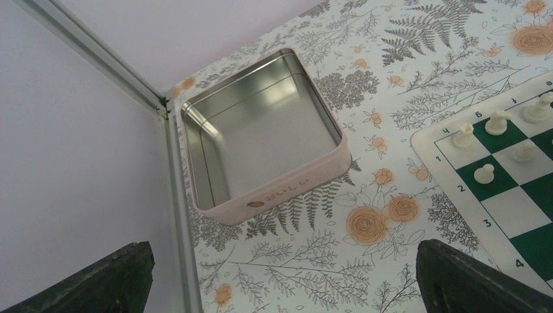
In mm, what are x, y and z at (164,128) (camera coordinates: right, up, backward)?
(-210, 50, -522)

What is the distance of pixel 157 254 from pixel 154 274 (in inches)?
1.09

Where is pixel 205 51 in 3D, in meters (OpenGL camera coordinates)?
(-0.132, 0.190, -0.511)

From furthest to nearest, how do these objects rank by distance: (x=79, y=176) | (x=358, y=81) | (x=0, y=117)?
(x=358, y=81) > (x=79, y=176) > (x=0, y=117)

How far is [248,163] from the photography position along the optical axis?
0.393 metres

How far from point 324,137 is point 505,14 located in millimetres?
272

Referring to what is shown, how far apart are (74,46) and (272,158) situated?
13.11 inches

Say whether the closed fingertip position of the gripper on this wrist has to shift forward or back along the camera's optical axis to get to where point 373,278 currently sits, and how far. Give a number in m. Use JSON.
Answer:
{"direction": "forward", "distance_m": 0.172}

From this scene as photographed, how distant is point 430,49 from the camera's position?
0.365 metres

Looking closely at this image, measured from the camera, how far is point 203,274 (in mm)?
332

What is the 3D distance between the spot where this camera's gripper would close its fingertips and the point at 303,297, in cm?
21.7

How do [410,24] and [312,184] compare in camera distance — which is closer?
[312,184]

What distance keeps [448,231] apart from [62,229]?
369 millimetres

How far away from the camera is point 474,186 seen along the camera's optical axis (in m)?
0.272

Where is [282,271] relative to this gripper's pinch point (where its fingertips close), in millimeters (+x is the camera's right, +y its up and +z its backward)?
(3, -89, -206)

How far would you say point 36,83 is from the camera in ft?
1.044

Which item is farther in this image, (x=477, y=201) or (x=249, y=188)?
(x=249, y=188)

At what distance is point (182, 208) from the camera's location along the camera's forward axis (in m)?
0.407

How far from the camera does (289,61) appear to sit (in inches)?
15.46

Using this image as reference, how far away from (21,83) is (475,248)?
0.483 m

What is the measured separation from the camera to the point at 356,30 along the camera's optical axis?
0.427 metres

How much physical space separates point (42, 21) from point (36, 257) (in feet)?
1.031

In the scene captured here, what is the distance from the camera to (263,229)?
331mm

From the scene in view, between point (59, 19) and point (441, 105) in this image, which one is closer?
point (441, 105)

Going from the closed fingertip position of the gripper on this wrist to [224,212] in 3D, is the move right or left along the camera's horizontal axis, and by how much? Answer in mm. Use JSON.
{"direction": "left", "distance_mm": 61}

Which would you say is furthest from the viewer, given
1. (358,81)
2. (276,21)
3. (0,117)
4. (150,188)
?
(276,21)

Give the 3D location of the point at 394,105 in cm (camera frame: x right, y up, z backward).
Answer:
(14.4, 6.2, -34.5)
